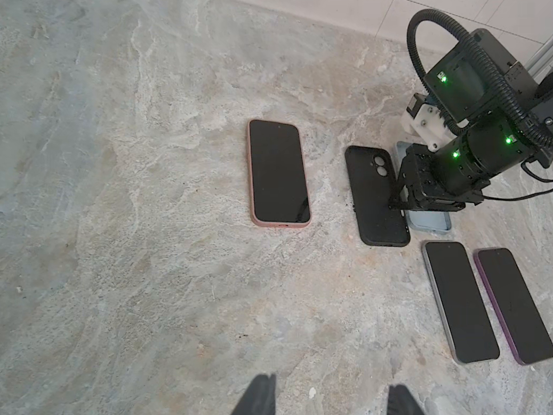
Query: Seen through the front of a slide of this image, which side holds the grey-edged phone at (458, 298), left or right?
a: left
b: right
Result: b
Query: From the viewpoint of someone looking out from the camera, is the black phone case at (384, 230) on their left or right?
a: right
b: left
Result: a
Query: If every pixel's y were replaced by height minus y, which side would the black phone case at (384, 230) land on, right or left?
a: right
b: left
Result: a
